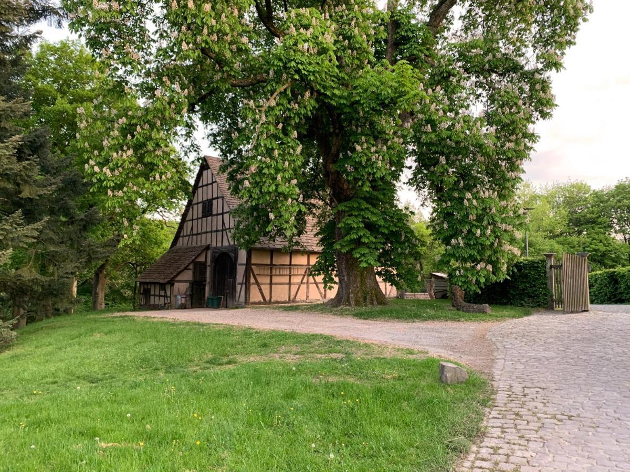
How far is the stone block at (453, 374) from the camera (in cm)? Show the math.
Endpoints: (439, 373), (467, 373)
True size ≈ 36.8 cm
Size in pixels = 467 - 439 = 28 px
Focal length ≈ 450 px
Distance = focal length × true size / size in pixels = 450 × 36.8 / 28 = 591.4 cm
